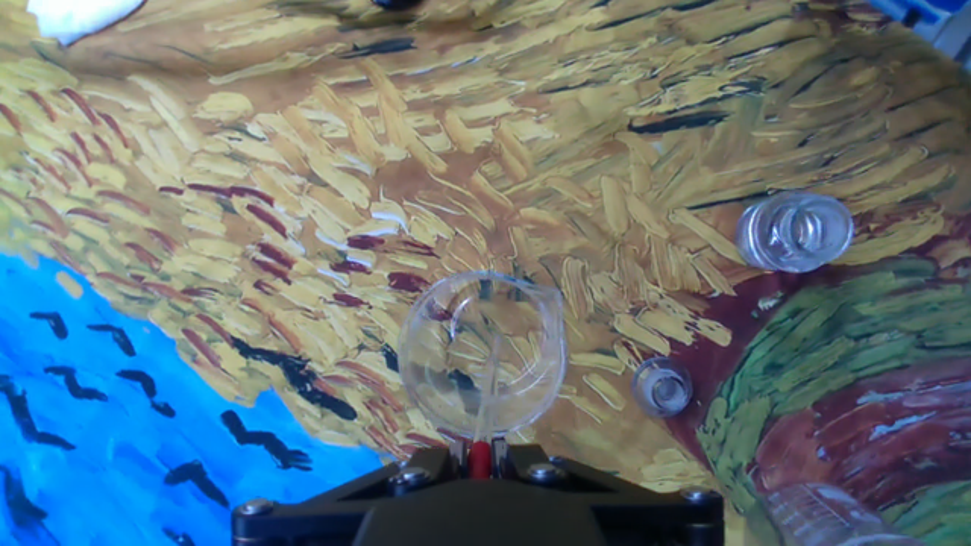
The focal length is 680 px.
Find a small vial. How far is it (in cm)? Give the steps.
Location: (794, 235)
Edges: (789, 272), (799, 194)
Size in the image = √((799 − 789)² + (272 − 194)²) = 79 px
True size ≈ 4.5 cm
Depth = focal length × true size ÷ size in the image = 680 × 4.5 ÷ 79 = 38.7 cm
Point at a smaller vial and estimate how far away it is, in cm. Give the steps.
Location: (662, 379)
Edges: (640, 366), (682, 408)
Size in the image = √((682 − 640)² + (408 − 366)²) = 59 px
True size ≈ 3.7 cm
Depth = focal length × true size ÷ size in the image = 680 × 3.7 ÷ 59 = 42.6 cm
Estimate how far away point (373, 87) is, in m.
0.454
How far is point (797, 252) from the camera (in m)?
0.379
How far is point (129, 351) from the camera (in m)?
0.465
